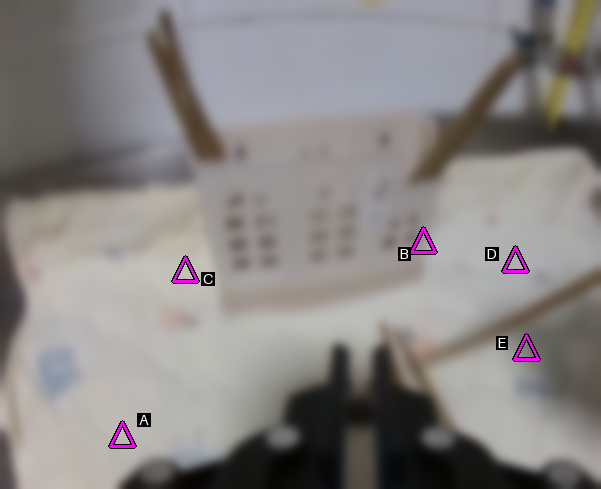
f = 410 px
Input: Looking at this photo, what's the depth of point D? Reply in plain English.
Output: From where the picture was taken, point D is about 0.371 metres away.
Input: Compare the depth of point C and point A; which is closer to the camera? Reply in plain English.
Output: Between point C and point A, the one that comes first in depth is point A.
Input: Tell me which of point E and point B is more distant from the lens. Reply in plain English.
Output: Comparing point E with point B, the object at greater depth is point B.
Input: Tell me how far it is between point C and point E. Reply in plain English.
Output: The distance from point C to point E is 0.301 metres.
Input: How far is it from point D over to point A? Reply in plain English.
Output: Measured in 3D, the distance from point D to point A is 0.383 metres.
